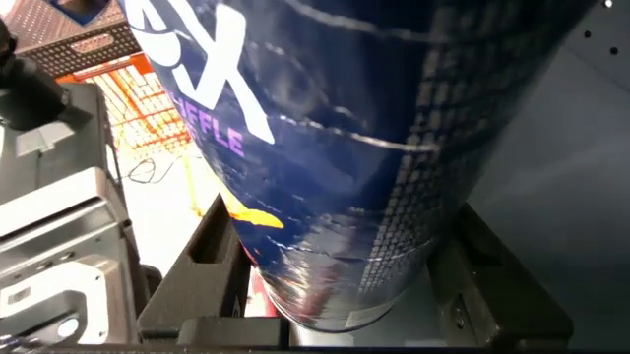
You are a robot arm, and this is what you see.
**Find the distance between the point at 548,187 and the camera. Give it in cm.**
20.7 cm

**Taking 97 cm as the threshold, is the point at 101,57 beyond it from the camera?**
No

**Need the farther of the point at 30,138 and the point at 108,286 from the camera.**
The point at 30,138

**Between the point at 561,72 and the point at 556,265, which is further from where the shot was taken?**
The point at 561,72

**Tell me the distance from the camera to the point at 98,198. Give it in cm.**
38.3 cm

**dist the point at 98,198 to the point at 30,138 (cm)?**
16.7 cm

